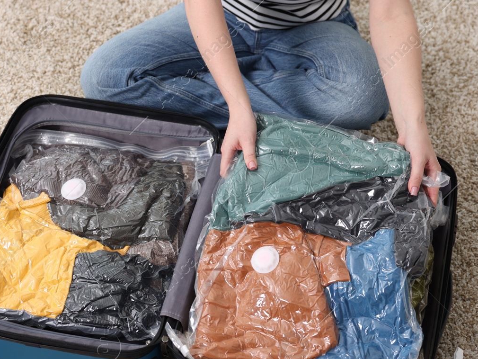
What's the 3D distance the yellow folded shirt @ (24, 258) to the blue suitcase shell @ (31, 340)? Reply in plain English.
It comes to 14.5 cm.
Longest visible extent of the teal folded shirt @ (299, 166)? Reply in plain English.
About 29.3 cm.
Guess how far the teal folded shirt @ (299, 166) is from the lens. Reply in plain English.
It's about 117.2 cm away.
Camera distance of the blue suitcase shell @ (31, 340)? Reply in plain English.
Roughly 114.0 cm from the viewpoint.
